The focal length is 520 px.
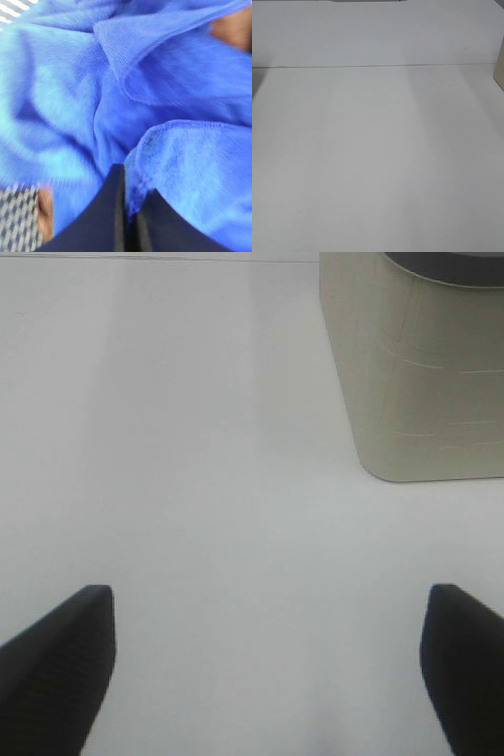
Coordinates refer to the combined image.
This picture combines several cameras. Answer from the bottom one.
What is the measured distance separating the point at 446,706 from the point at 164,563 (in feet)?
1.004

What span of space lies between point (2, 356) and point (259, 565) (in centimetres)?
35.0

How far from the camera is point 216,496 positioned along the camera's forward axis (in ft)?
1.426

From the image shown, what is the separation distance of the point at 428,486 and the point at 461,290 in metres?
0.183

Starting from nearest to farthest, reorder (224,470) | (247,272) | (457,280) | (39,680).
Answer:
(39,680)
(457,280)
(224,470)
(247,272)

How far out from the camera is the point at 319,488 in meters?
0.441

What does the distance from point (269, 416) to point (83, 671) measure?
0.408 metres

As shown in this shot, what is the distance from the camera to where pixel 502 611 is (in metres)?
0.378

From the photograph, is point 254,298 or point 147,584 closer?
point 147,584

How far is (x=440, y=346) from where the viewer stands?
335 millimetres

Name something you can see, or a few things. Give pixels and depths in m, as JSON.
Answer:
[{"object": "beige bin", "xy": [458, 378], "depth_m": 0.356}]

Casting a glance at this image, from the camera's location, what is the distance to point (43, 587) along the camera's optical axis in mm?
384

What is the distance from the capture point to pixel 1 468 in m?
0.448

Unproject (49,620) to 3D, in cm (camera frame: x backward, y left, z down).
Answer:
(-10.0, 3.7, 2.1)

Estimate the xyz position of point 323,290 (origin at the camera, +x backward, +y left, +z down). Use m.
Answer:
(-0.571, -0.079, -0.235)

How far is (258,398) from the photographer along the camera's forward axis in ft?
1.660

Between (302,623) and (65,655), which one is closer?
(65,655)

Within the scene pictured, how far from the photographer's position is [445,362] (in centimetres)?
34.5
